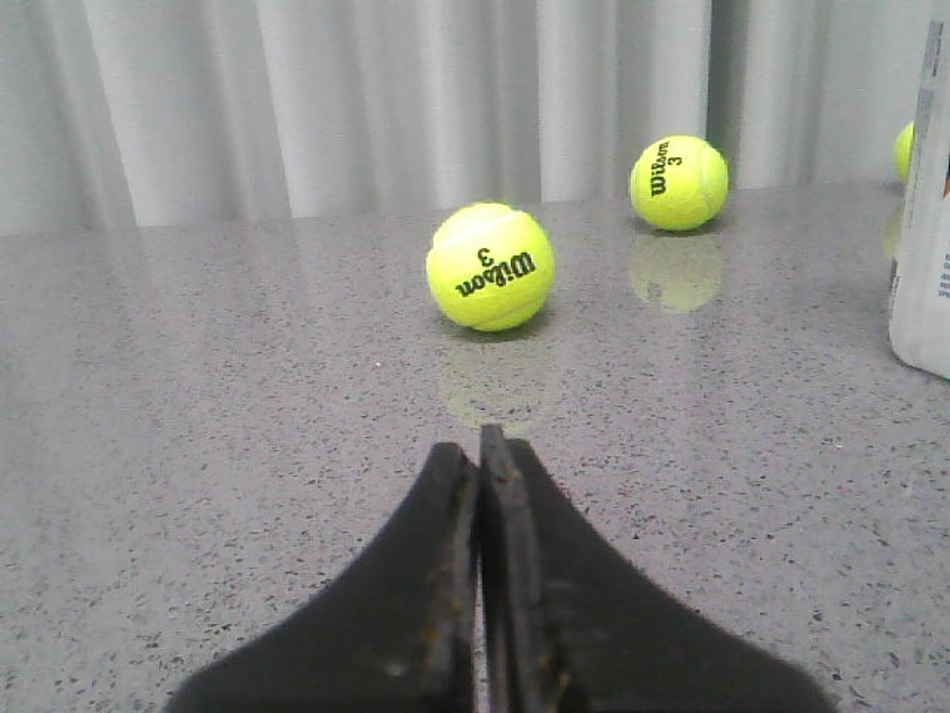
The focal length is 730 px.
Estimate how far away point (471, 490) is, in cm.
10.7
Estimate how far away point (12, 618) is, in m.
0.222
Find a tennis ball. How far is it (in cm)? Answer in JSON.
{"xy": [490, 260], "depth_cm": 35.9}
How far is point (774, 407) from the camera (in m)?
0.299
